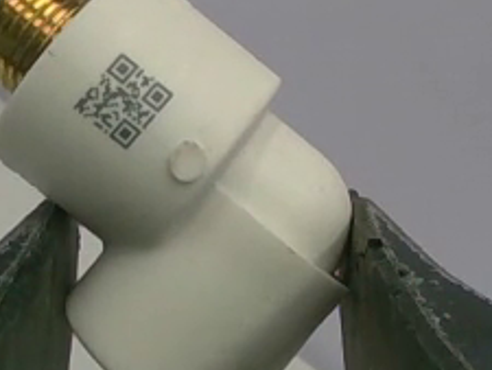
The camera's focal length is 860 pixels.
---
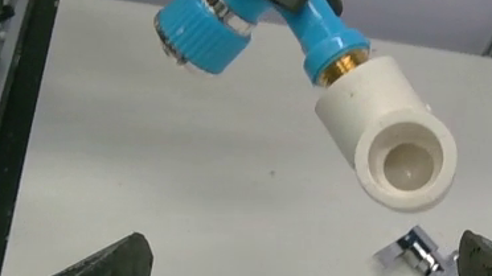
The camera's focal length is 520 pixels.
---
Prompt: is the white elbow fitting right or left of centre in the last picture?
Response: Right.

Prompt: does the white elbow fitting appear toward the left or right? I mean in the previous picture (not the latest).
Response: Left.

